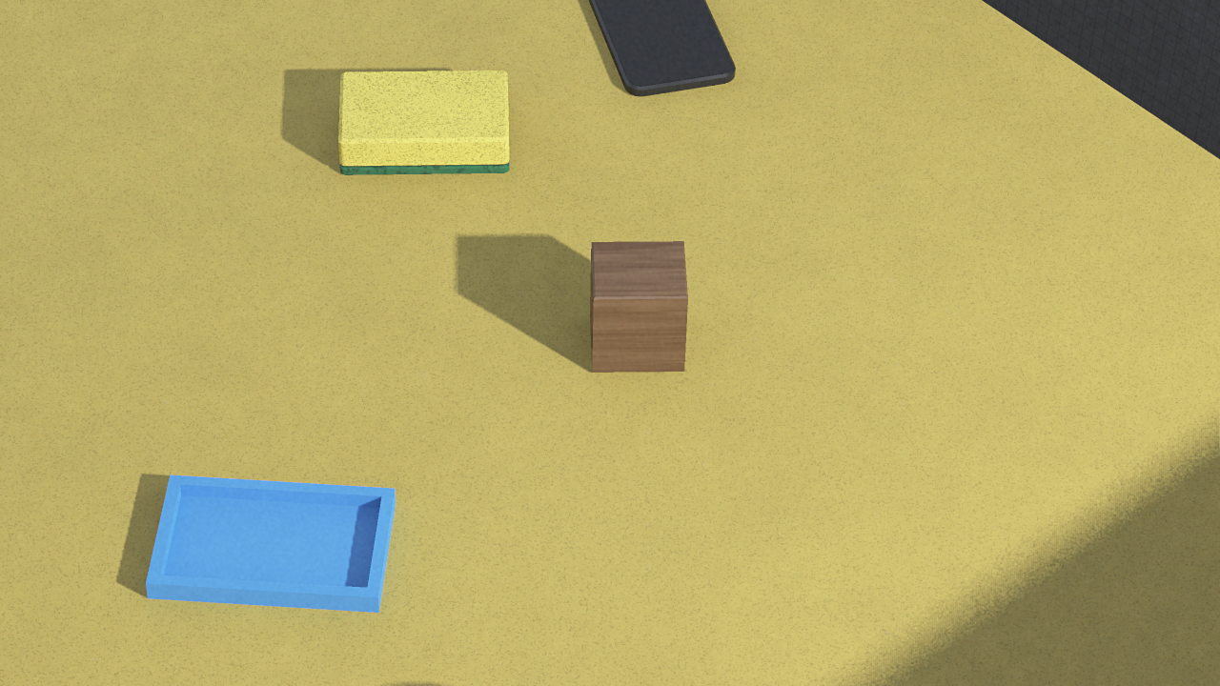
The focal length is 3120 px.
[INFO] estimated depth of the tray near <272, 543>: 1.61 m
[INFO] sensor-to-sponge near <423, 122> distance: 1.81 m
[INFO] lens-to-block near <638, 306> distance: 1.67 m
[INFO] range to the spot at <315, 522>: 1.62 m
[INFO] which farther the spot at <269, 582> or the spot at <951, 25>: the spot at <951, 25>
[INFO] the spot at <232, 539> distance from lens: 1.61 m
